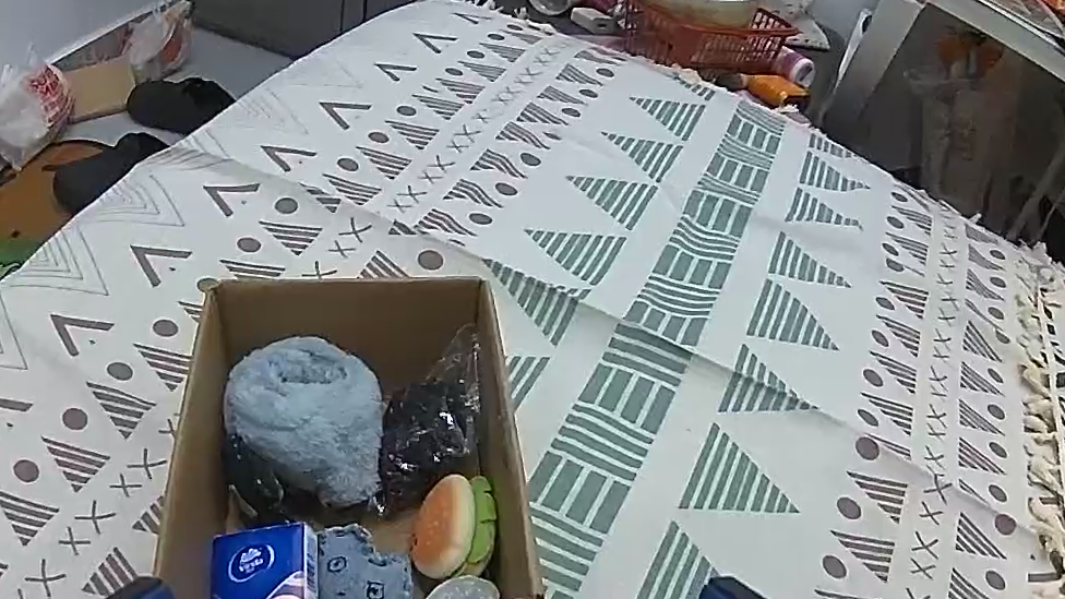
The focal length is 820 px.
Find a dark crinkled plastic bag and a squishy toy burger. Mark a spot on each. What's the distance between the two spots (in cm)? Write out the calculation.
Dark crinkled plastic bag: pixel (430, 429), depth ~ 41.4 cm
Squishy toy burger: pixel (452, 527), depth ~ 37.9 cm
Gap across the image ~ 4.6 cm
Depth gap = 41.4 - 37.9 = 3.5 cm
Straight-line distance = sqrt(gap across the image**2 + depth gap**2) = sqrt(4.6**2 + 3.5**2) = 5.8 cm
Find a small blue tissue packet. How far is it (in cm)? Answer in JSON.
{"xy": [264, 567], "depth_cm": 37.5}
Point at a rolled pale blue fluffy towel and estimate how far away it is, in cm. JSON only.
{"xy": [302, 418], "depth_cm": 39.6}
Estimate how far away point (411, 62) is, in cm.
74.9
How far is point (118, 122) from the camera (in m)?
1.407
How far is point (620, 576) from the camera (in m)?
0.422
